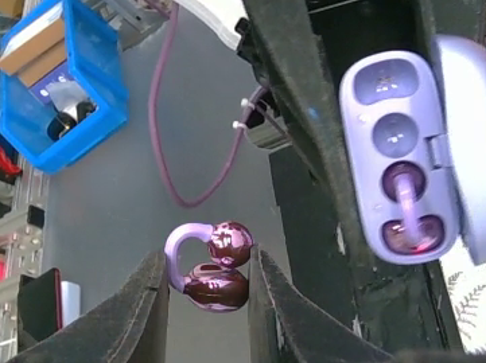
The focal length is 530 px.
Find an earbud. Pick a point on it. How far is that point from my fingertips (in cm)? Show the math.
Where the fingertips would meet: at (210, 259), depth ≈ 14.9 cm
Earbud: at (217, 287), depth ≈ 14.0 cm
Ahead = object depth - fingertip depth = 14.0 - 14.9 = -0.9 cm
Right of the fingertips ≈ 0.2 cm
Down from the fingertips ≈ 0.6 cm
Straight-line distance = √(ahead² + right² + down²) = √((-0.9)² + 0.2² + 0.6²) = 1.1 cm
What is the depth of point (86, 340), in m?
0.081
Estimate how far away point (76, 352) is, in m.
0.075
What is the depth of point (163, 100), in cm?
71.8
